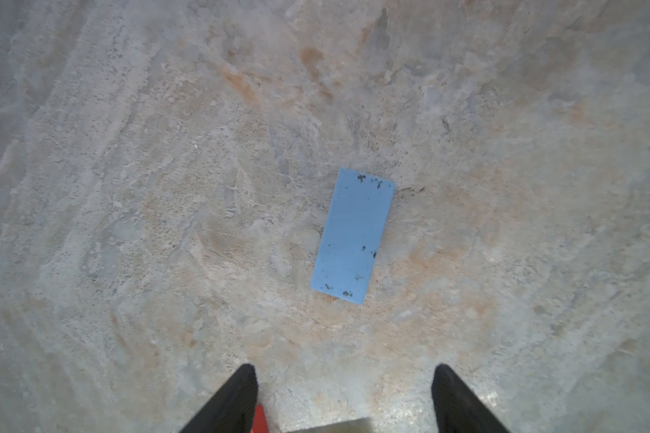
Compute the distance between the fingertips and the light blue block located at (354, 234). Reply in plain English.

The gap is 6.3 centimeters.

